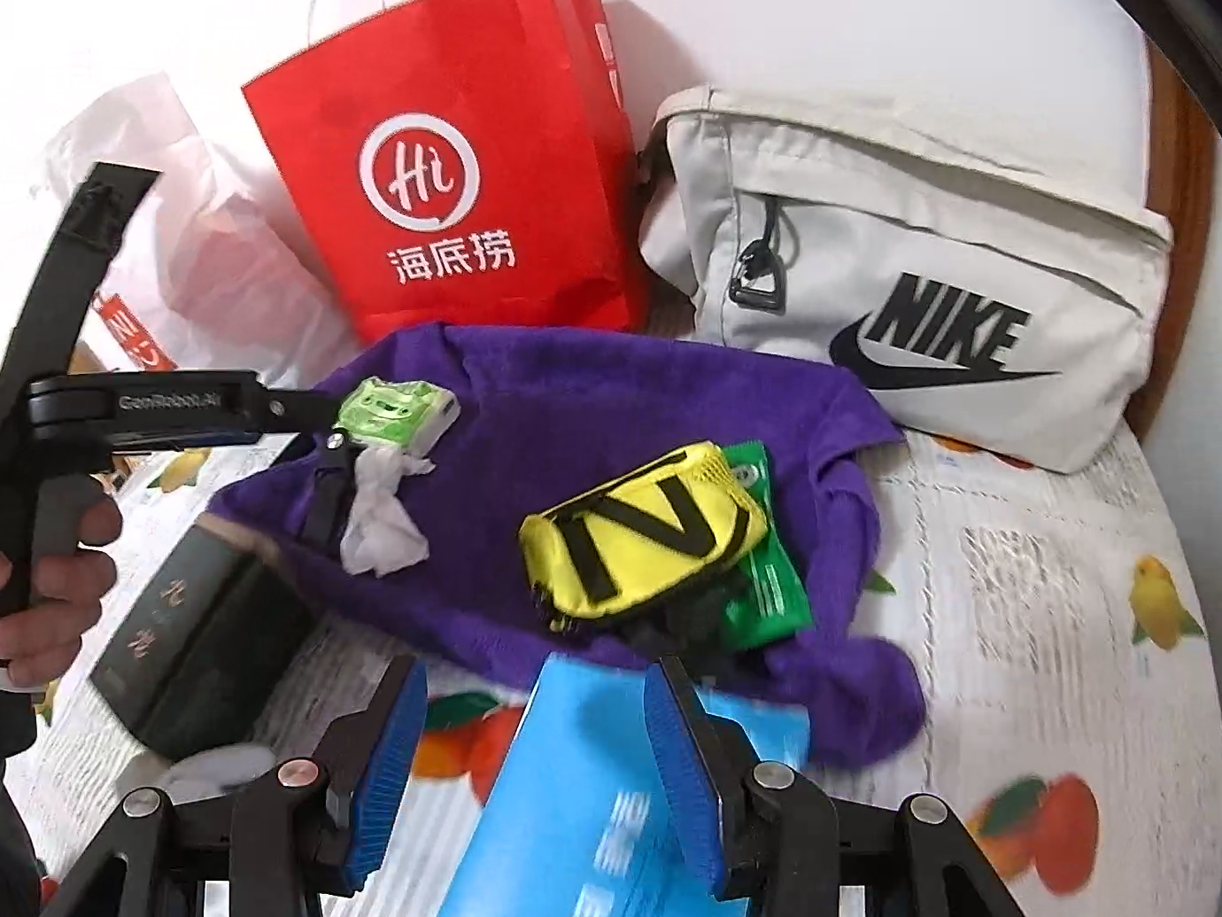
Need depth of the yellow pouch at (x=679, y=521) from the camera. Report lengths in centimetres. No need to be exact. Somewhere near 23 cm.
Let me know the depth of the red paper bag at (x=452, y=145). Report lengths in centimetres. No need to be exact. Approximately 27 cm.
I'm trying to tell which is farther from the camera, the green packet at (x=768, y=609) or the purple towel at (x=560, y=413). That would be the purple towel.
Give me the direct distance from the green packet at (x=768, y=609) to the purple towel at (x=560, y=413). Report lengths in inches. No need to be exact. They're about 7 in apart.
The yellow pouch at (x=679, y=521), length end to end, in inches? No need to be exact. 4 in or so.
